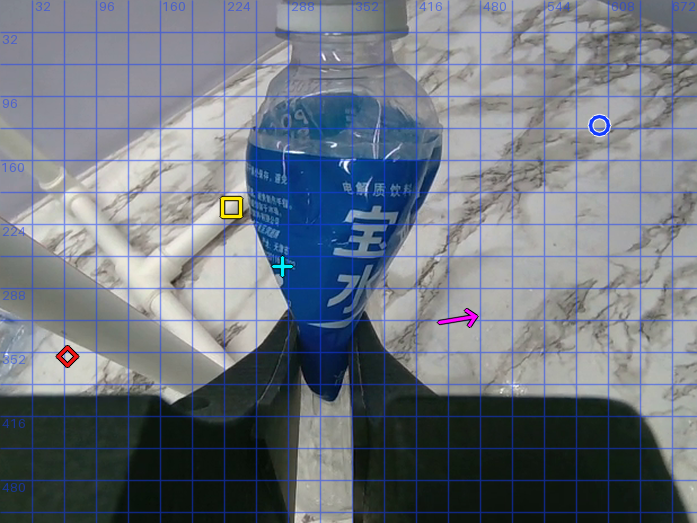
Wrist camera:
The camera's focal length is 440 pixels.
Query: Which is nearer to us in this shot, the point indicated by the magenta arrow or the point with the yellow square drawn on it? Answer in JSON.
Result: {"value": "point indicated by the magenta arrow"}
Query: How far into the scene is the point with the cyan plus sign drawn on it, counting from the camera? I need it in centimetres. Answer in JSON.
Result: {"value_cm": 11.2}
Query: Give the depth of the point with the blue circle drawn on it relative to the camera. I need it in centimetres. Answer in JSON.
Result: {"value_cm": 44.0}
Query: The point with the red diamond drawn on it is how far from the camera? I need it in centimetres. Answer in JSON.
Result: {"value_cm": 44.0}
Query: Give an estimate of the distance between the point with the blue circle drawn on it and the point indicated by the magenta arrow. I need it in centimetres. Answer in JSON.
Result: {"value_cm": 24.3}
